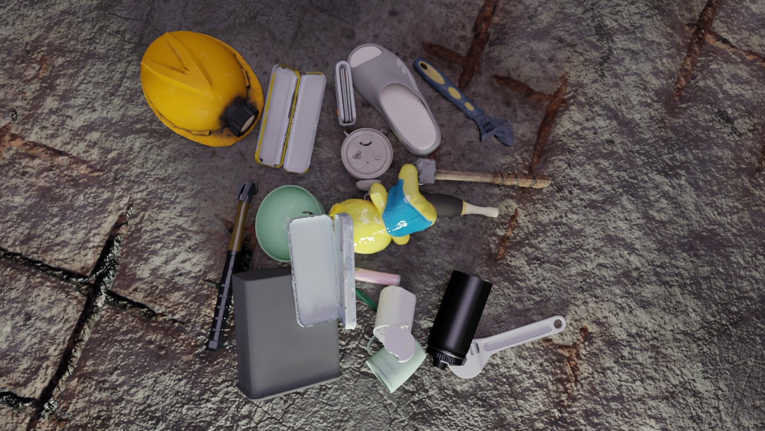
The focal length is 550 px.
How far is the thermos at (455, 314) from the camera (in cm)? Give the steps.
Edges: (474, 276), (440, 369)
Physical size across the view ≈ 20.3 cm
Size in the image = √((474 - 440)² + (369 - 276)²) = 99 px
Distance = focal length · physical size / size in the image = 550 · 20.3 / 99 = 112.8 cm
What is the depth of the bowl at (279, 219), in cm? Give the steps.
Edges: (306, 189), (262, 250)
Physical size across the view ≈ 14.8 cm
Size in the image = √((306 - 262)² + (250 - 189)²) = 75 px
Distance = focal length · physical size / size in the image = 550 · 14.8 / 75 = 108.5 cm
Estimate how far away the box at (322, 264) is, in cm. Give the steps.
Edges: (320, 215), (326, 322)
Physical size across the view ≈ 19.3 cm
Size in the image = √((326 - 320)² + (322 - 215)²) = 107 px
Distance = focal length · physical size / size in the image = 550 · 19.3 / 107 = 99.2 cm
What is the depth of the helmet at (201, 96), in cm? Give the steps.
Edges: (142, 89), (261, 89)
Physical size across the view ≈ 22.9 cm
Size in the image = 261 - 142 = 119 px
Distance = focal length · physical size / size in the image = 550 · 22.9 / 119 = 105.8 cm
